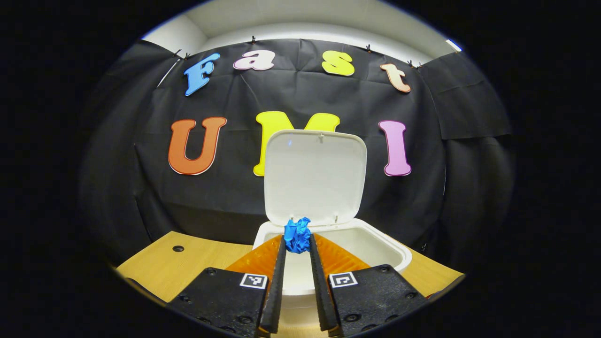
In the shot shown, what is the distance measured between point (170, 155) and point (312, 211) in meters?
0.507

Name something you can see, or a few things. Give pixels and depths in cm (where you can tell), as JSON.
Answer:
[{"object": "crumpled paper", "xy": [296, 234], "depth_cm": 13.1}, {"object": "garbage bin", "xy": [375, 244]}]

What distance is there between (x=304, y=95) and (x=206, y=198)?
1.645 feet

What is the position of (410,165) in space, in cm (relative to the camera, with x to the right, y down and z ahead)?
(46.9, -3.7, 50.5)

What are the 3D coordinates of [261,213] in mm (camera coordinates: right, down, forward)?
(-120, 150, 461)

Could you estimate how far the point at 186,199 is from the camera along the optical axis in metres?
0.404

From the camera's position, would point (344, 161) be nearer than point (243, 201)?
Yes

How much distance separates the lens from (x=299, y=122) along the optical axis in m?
0.433

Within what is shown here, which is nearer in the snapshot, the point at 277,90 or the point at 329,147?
the point at 329,147

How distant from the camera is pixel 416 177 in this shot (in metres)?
0.493

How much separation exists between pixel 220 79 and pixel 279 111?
296 millimetres

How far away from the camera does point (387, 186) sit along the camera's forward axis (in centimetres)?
52.2

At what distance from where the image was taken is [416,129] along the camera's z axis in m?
0.487

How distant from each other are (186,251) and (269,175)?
19.69 inches

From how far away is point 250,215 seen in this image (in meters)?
0.455

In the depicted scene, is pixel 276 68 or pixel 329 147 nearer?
pixel 329 147

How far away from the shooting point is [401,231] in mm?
492

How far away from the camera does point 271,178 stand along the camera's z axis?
0.808 ft
